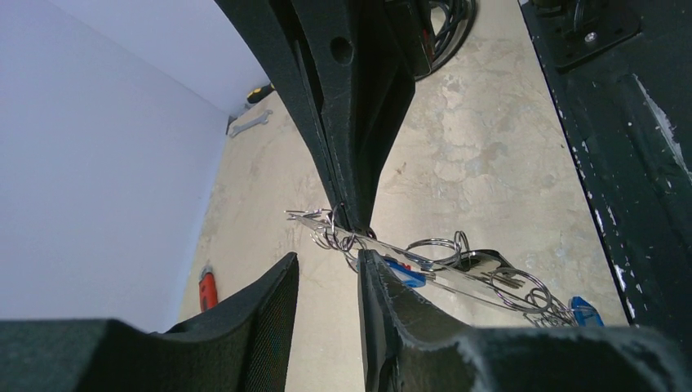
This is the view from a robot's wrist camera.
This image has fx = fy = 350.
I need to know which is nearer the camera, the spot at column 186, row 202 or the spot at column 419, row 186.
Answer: spot at column 419, row 186
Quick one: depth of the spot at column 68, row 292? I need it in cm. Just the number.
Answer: 59.4
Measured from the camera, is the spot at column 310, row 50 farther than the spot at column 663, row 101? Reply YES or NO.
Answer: NO
